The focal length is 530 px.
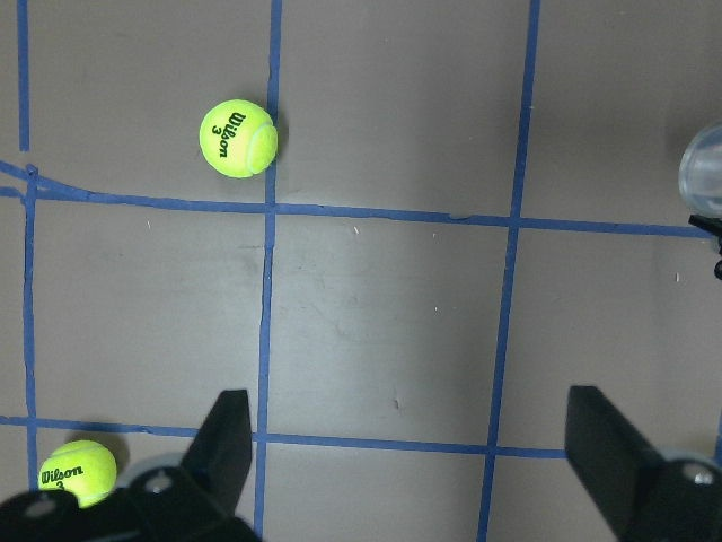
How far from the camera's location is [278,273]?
20.56 inches

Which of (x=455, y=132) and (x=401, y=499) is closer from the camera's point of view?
(x=455, y=132)

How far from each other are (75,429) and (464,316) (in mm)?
418

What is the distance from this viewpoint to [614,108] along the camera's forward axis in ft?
1.635

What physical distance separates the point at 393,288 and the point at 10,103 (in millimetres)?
405

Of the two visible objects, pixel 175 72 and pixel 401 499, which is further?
pixel 401 499

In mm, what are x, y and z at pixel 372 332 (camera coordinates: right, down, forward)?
(3, 64, 531)

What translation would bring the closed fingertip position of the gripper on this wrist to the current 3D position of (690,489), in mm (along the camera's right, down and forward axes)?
(46, 1, -66)

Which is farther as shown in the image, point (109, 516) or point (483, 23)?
point (483, 23)

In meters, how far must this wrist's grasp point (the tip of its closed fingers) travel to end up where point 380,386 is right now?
0.390

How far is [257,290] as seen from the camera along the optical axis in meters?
0.525

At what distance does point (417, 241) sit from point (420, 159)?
0.256 feet

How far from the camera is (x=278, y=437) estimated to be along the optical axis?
54.8 cm

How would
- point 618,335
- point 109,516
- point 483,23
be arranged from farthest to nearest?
point 618,335 > point 483,23 > point 109,516

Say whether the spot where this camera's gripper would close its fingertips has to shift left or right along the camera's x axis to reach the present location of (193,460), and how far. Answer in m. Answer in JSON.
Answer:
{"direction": "left", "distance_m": 0.048}

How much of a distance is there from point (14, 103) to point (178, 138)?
0.158 meters

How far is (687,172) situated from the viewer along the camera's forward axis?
1.439 ft

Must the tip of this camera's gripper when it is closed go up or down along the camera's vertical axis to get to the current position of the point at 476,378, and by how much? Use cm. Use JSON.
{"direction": "down", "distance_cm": 7.3}

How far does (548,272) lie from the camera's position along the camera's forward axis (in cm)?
52.2

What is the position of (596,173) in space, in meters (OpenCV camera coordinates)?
(0.217, -0.092, 0.507)

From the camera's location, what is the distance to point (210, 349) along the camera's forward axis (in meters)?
0.534

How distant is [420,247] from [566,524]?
0.339 meters

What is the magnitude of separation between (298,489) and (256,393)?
0.114 metres

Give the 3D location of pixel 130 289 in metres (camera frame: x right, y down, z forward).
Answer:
(-0.238, 0.020, 0.525)

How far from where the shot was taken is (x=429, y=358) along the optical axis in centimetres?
53.6

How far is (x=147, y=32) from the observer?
1.602ft

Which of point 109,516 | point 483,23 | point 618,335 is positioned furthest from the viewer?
point 618,335
